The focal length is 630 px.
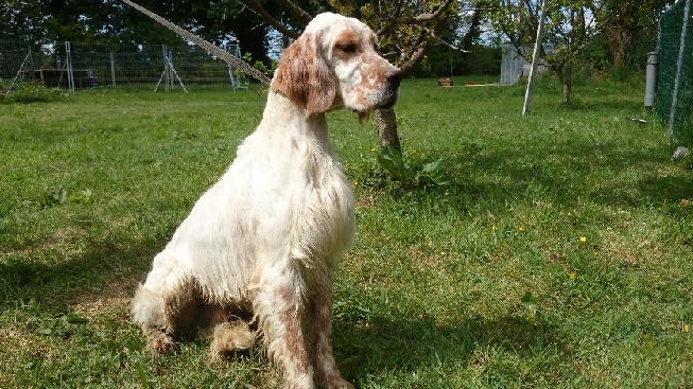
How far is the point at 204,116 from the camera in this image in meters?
12.0

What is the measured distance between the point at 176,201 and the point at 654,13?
59.2ft

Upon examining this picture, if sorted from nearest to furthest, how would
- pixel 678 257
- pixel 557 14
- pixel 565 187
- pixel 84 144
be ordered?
1. pixel 678 257
2. pixel 565 187
3. pixel 84 144
4. pixel 557 14

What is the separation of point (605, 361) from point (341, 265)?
5.26 ft

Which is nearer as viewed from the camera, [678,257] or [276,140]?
[276,140]

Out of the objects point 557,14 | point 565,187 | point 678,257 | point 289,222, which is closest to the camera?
point 289,222

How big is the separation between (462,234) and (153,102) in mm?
14313

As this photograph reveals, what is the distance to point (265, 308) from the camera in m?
2.41

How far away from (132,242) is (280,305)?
211 cm

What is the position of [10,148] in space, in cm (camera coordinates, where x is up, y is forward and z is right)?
(53, 745, -394)

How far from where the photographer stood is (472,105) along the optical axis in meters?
14.0

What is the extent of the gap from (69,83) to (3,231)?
1832cm

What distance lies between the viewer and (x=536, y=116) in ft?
35.8

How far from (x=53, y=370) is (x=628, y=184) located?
4413 millimetres

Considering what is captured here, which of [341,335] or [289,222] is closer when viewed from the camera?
[289,222]

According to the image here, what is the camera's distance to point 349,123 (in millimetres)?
10143

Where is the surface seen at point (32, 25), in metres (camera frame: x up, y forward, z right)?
(6.34, 24.03, -11.81)

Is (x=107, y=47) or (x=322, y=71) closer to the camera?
(x=322, y=71)

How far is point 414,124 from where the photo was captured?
9.97 meters

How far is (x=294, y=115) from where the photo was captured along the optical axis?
245cm

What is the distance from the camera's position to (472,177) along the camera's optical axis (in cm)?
544

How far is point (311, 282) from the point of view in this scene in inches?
99.9

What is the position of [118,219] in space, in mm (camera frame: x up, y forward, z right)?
(-186, 4611, -1659)
